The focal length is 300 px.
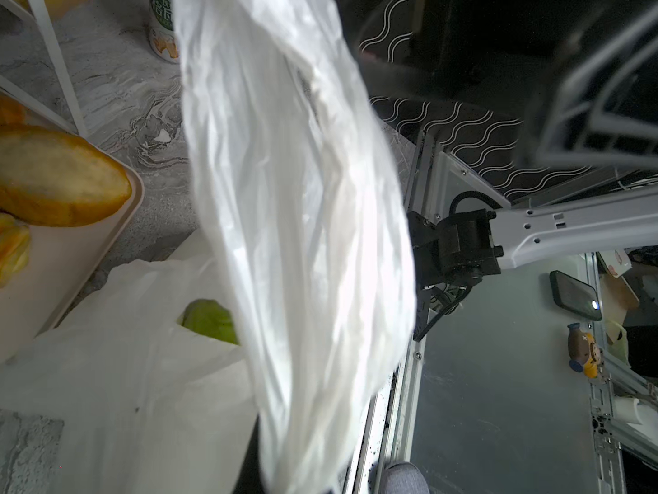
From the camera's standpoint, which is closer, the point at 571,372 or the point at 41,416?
the point at 41,416

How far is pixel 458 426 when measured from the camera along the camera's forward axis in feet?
1.66

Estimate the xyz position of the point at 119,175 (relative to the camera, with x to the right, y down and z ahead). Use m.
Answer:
(-0.239, -0.076, 0.311)

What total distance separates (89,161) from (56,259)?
0.10m

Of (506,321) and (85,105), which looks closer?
(85,105)

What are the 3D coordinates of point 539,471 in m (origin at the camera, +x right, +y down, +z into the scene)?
(0.333, 0.340, 0.564)

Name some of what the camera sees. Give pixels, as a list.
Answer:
- green cabbage (211, 320)

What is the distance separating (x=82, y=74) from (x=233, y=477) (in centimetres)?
46.6

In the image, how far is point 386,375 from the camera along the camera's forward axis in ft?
0.25

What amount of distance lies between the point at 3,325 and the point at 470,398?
2.044 ft

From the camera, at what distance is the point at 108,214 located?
0.31 m

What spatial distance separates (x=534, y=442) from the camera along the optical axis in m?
0.58

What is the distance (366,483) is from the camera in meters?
0.41

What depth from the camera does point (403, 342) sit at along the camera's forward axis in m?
0.08

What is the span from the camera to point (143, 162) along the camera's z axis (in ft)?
1.19

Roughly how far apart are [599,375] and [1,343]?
994 millimetres

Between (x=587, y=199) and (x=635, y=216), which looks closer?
(x=635, y=216)

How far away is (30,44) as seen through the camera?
0.32 m
